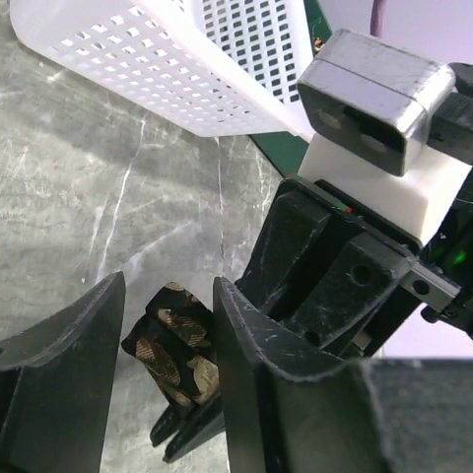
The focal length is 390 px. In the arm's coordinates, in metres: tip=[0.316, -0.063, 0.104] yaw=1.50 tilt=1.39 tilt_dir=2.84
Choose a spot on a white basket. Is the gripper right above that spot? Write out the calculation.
White basket: at (216, 66)
Spot straight below the gripper: (167, 284)
Error right in the image: about 0.016 m
Error up in the image: about 0.116 m
Image right, in the arm's axes = (cos(yaw), sin(yaw)) = (cos(1.50), sin(1.50)) = (0.071, 0.997)
Image up, in the arm's axes = (-sin(yaw), cos(yaw)) = (-0.997, 0.071)
Move = error right * image right + error up * image up = 0.016 * (0.071, 0.997) + 0.116 * (-0.997, 0.071) = (-0.115, 0.024) m
Goal = tip + move = (0.316, -0.063) + (-0.115, 0.024) = (0.201, -0.039) m
Distance to move = sqrt((-0.115)^2 + 0.024^2) = 0.117 m
Lined up (within 0.02 m)? 0.117 >= 0.02, so no
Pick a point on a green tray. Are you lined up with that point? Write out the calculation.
Green tray: at (284, 148)
Spot straight below the gripper: (167, 284)
Error right in the image: about 0.263 m
Error up in the image: about 0.239 m
Image right, in the arm's axes = (cos(yaw), sin(yaw)) = (cos(1.50), sin(1.50)) = (0.071, 0.997)
Image up, in the arm's axes = (-sin(yaw), cos(yaw)) = (-0.997, 0.071)
Move = error right * image right + error up * image up = 0.263 * (0.071, 0.997) + 0.239 * (-0.997, 0.071) = (-0.220, 0.279) m
Goal = tip + move = (0.316, -0.063) + (-0.220, 0.279) = (0.096, 0.216) m
Distance to move = sqrt((-0.220)^2 + 0.279^2) = 0.355 m
Lined up (within 0.02 m)? 0.355 >= 0.02, so no
